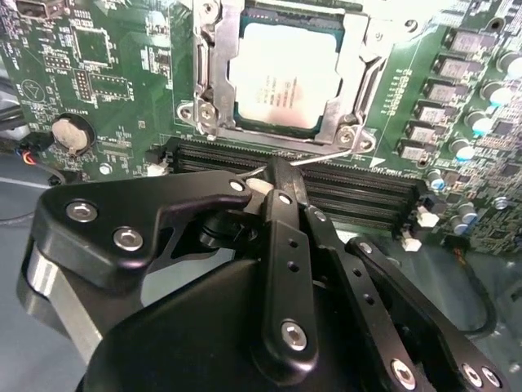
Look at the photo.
[request] From this photo, how wide is the cpu? (in mm) Reply in plain English.
[reply] The cpu is roughly 49 millimetres across.
[request] Estimate how far the dark metal-framed socket at (208, 91) lies from the cpu at (281, 77) in the physical scene. (in mm) Reply in plain English.
[reply] From the cpu to the dark metal-framed socket it is 36 millimetres.
[request] Depth estimate for the green motherboard, please. (in mm) Reply in plain English.
[reply] The green motherboard is at a depth of 162 millimetres.
